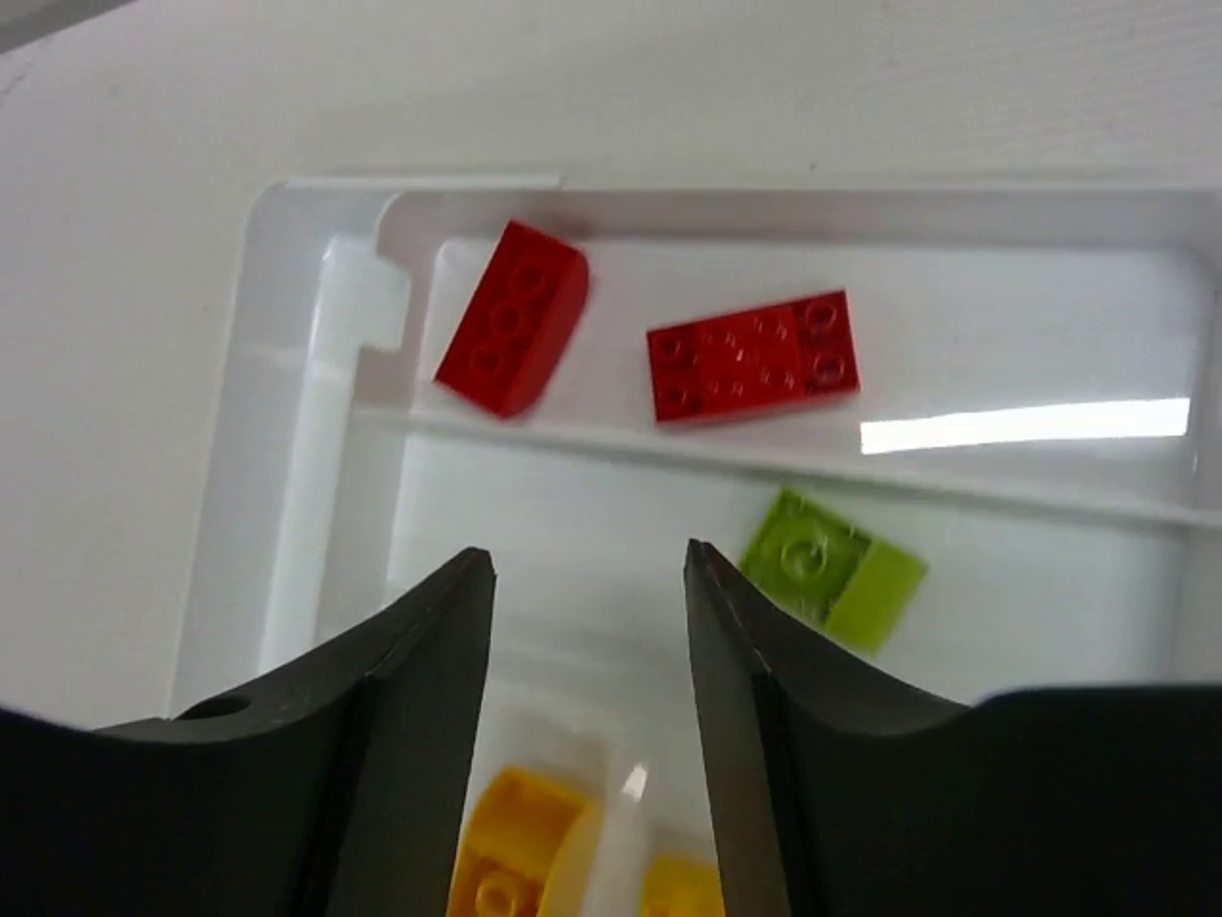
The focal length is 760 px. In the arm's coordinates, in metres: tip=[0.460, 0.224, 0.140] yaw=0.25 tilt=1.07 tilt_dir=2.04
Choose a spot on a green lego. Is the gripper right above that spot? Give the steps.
Green lego: pixel (831, 564)
Going straight down, the gripper lands at: (722, 568)
Gap right in the image ≈ 0.037 m
Gap up in the image ≈ 0.000 m
Image right, in the arm's axes = (cos(yaw), sin(yaw)) = (cos(0.25), sin(0.25)) = (0.969, 0.247)
Image up, in the arm's axes = (-sin(yaw), cos(yaw)) = (-0.247, 0.969)
Move = gap right × image right + gap up × image up = 0.037 × (0.969, 0.247) + 0.000 × (-0.247, 0.969) = (0.036, 0.009) m
Goal = tip + move = (0.460, 0.224) + (0.036, 0.009) = (0.496, 0.233) m
Distance to move = √(0.036² + 0.009²) = 0.037 m
Lined up (within 0.02 m)? 0.037 ≥ 0.02, so no
